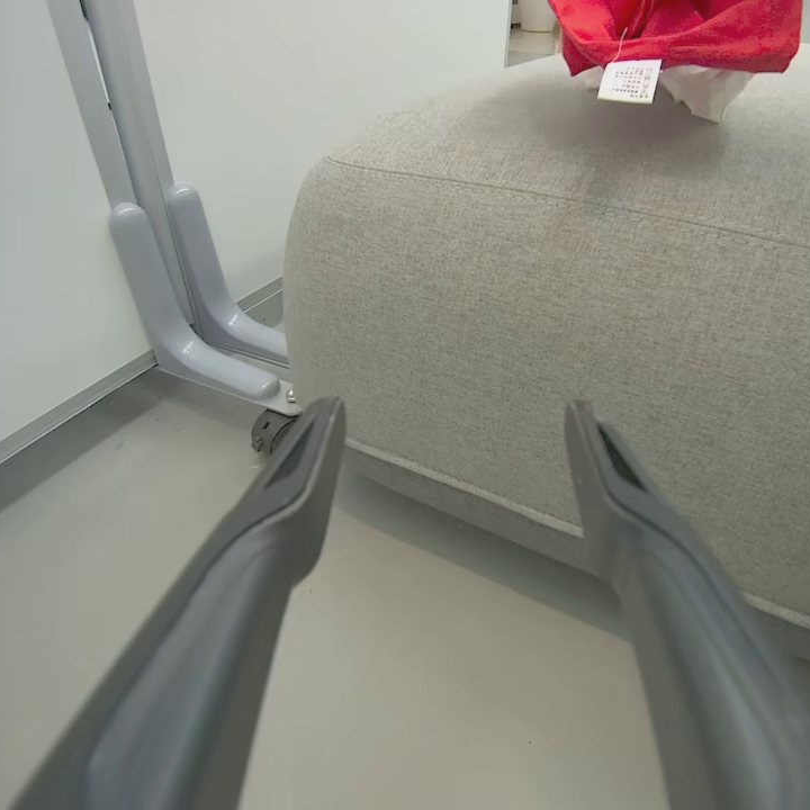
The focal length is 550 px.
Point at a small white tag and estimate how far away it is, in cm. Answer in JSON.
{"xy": [630, 77], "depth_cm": 25.8}
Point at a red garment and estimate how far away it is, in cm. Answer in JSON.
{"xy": [735, 35], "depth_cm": 25.8}
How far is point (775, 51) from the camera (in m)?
0.252
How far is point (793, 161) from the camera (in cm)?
28.3
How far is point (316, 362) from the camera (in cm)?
41.0
